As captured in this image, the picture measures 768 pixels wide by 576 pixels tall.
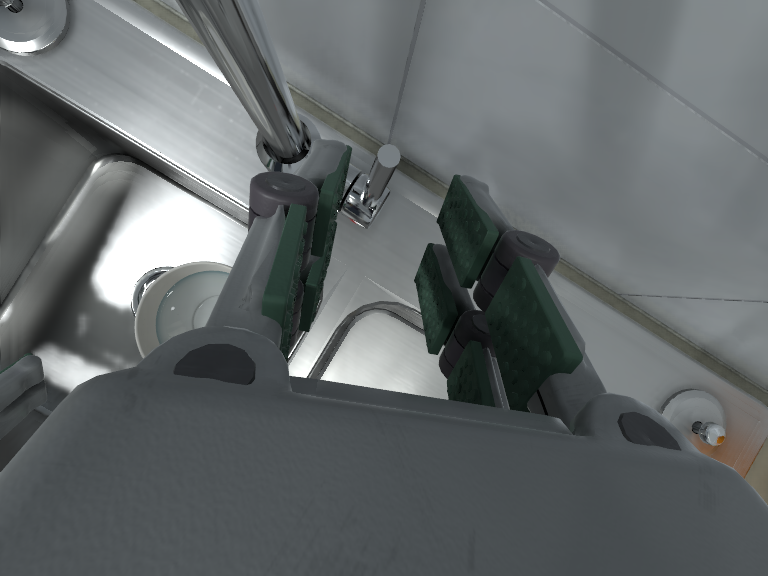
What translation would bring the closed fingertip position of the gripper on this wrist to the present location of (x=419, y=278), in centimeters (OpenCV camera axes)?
(1.4, 1.3, 2.1)

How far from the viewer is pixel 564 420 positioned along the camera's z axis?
56 mm

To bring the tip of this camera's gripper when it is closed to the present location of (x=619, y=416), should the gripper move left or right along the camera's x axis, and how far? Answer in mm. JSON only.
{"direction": "right", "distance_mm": 32}

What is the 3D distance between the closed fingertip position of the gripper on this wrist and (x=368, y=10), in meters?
0.124

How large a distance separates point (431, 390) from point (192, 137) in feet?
1.314

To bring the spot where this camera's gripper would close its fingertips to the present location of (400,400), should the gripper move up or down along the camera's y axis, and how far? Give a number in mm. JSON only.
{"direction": "down", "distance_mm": 32}

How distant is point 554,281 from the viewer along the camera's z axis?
1.038 feet

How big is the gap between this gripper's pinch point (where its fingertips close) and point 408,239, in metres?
0.182

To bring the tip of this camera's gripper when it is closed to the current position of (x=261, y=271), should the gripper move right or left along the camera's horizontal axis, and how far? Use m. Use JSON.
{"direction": "left", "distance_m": 0.021}

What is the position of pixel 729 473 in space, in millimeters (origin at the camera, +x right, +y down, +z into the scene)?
(43, 23, 43)

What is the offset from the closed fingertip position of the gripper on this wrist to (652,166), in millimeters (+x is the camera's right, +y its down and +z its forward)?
(122, -39, 32)

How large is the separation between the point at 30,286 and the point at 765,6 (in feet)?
2.140

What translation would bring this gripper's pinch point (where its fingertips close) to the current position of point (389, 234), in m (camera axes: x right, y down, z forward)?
(0.003, -0.030, 0.177)

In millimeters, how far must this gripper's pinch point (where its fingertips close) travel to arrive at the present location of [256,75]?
80

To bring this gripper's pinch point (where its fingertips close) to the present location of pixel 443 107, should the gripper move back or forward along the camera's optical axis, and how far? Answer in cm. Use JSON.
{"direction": "forward", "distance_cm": 7.9}

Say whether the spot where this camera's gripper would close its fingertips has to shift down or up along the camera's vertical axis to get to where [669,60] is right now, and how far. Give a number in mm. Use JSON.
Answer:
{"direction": "up", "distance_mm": 58}

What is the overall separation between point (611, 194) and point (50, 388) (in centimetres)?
63.3

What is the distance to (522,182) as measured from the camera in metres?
0.236

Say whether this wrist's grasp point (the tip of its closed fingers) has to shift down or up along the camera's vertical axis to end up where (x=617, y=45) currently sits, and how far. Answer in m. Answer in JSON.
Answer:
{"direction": "up", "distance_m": 0.066}

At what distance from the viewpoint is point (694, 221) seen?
0.178m
